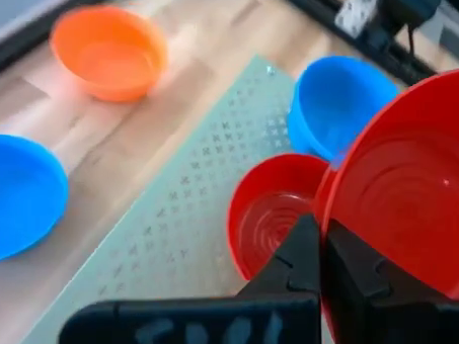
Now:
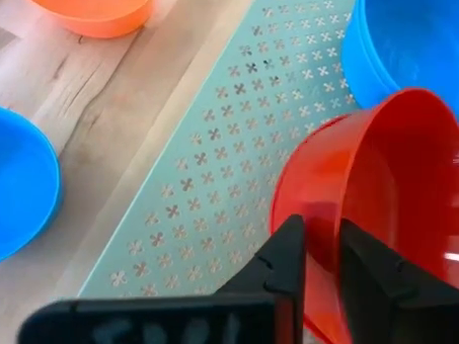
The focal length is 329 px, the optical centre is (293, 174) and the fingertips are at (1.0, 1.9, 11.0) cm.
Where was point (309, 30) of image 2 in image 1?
[267, 105]
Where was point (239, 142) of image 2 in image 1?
[210, 179]
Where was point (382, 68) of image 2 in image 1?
[310, 133]
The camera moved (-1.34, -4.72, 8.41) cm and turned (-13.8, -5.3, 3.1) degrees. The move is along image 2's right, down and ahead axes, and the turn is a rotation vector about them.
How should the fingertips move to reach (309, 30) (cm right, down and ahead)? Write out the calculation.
Match in image 1: (267, 105)
Lens distortion: small, but there's too little parallax to triangulate reliably
Depth by eye ≈ 21.7 cm
Right of the camera = (x - centre x) · depth / focal length = (309 - 293) · 21.7 / 329 = 1.1 cm
Down from the camera = (y - centre y) · depth / focal length = (30 - 174) · 21.7 / 329 = -9.5 cm
From the fingertips = (right, down, depth) - fingertips = (1.1, -9.5, 21.7) - (1.0, 1.9, 11.0) = (0.1, -11.4, 10.7) cm
Between the fingers? no
